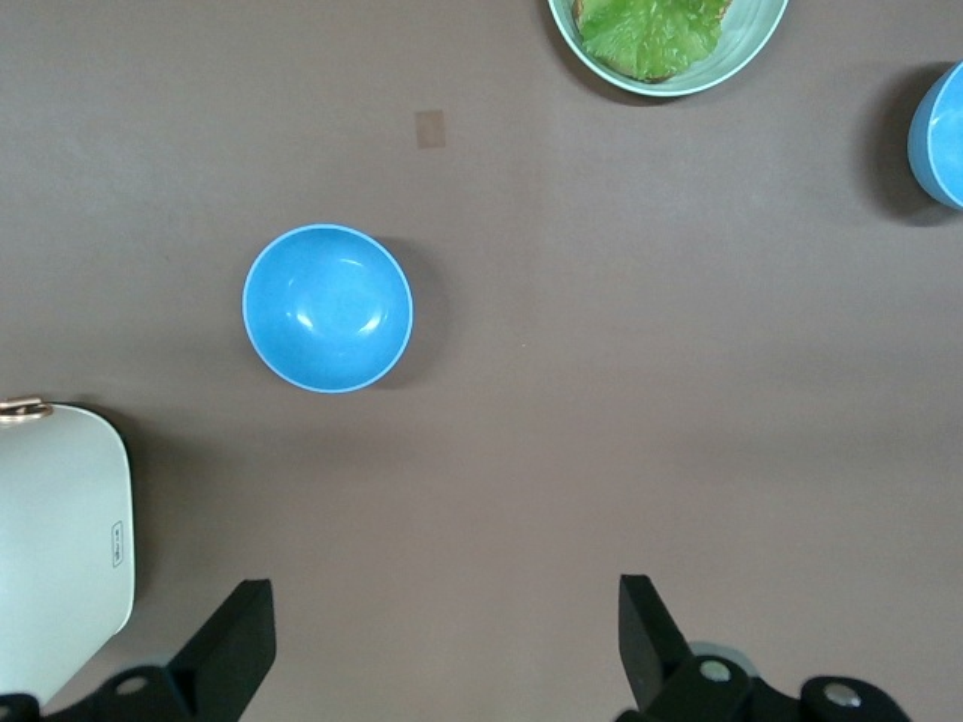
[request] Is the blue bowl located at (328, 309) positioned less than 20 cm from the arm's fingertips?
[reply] No.
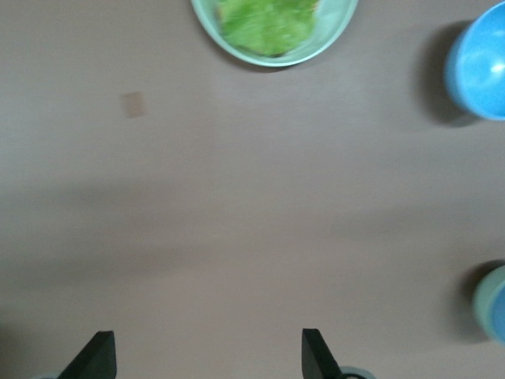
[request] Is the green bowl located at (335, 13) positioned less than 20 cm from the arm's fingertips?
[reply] No.
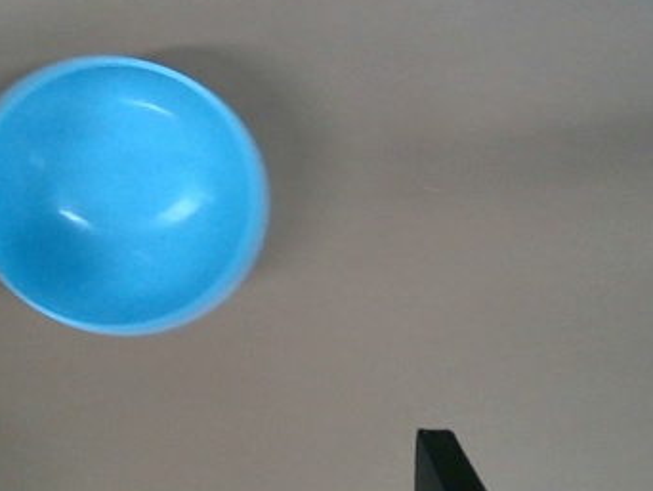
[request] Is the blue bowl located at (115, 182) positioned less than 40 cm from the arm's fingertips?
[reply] Yes.
